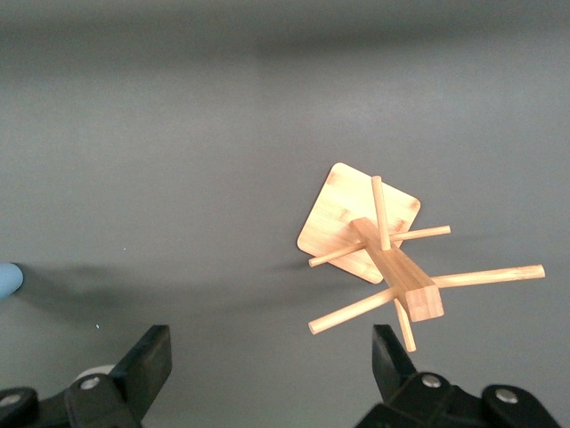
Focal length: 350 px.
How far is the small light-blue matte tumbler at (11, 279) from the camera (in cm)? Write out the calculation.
Actual span ~ 5.4 cm
Edges: (11, 263), (11, 293)
Apparent span = 293 - 263 = 30 px
Depth = focal length * actual span / apparent span = 350 * 5.4 / 30 = 63.0 cm
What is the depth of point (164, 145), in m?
0.592
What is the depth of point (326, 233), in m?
0.593
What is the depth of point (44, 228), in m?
0.621
